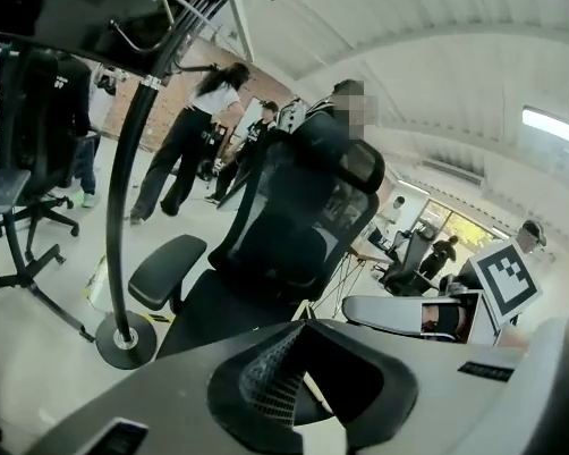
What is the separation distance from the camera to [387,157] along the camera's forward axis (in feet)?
13.24

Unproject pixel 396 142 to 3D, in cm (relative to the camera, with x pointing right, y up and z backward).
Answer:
(268.2, 213.6, -341.5)

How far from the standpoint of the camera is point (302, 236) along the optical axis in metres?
0.63

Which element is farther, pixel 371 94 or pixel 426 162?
pixel 426 162

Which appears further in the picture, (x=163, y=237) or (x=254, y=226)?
(x=163, y=237)

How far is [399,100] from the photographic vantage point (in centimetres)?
209.7

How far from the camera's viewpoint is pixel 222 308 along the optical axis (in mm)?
511

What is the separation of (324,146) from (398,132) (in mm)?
3544

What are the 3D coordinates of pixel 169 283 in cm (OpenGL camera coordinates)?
(-21.9, -10.3, -29.1)

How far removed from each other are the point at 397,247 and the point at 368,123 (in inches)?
117.14

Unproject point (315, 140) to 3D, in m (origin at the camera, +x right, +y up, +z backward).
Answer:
(0.095, 0.284, -0.513)

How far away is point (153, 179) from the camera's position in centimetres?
129.5

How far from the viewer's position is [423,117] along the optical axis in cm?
207.3

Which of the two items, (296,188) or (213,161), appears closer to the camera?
(296,188)

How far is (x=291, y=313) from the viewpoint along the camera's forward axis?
62.9 cm

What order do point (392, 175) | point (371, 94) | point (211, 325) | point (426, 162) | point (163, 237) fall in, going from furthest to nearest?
point (392, 175), point (426, 162), point (371, 94), point (163, 237), point (211, 325)

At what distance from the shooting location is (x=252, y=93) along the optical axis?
300.7 centimetres

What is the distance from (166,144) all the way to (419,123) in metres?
3.79

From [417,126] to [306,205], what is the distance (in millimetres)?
3395

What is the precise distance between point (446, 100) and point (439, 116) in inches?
17.07

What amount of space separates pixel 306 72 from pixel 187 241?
12.803 ft

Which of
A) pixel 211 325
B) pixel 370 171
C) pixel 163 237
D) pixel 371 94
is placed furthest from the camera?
pixel 371 94

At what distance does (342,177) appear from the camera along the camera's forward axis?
0.58m
